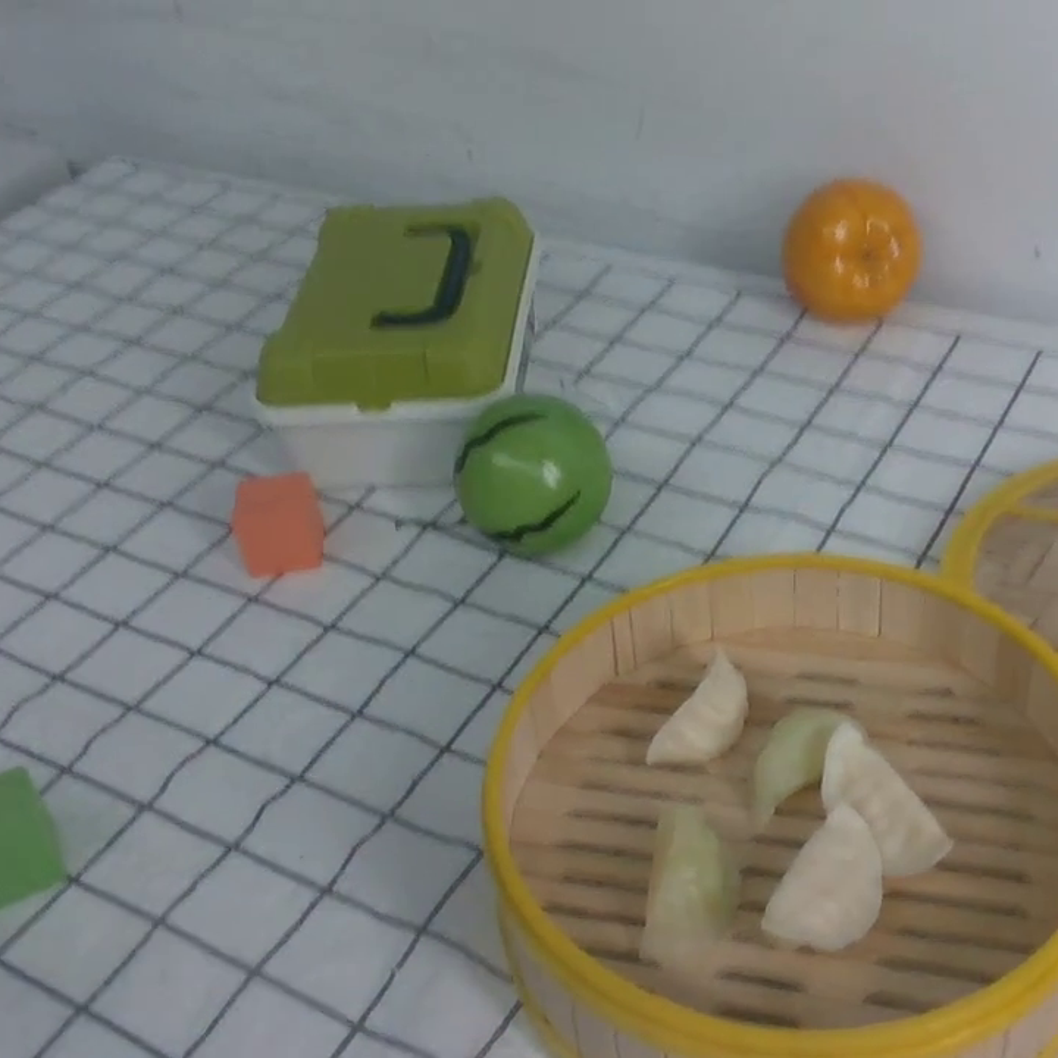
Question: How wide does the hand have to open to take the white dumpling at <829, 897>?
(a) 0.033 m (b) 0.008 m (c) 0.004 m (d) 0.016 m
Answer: (a) 0.033 m

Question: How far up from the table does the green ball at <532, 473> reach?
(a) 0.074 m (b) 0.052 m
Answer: (a) 0.074 m

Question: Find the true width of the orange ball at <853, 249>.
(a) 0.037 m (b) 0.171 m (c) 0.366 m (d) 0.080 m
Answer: (d) 0.080 m

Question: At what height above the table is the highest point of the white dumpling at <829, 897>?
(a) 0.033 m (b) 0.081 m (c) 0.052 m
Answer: (c) 0.052 m

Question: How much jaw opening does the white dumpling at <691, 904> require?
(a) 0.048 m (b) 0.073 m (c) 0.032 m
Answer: (c) 0.032 m

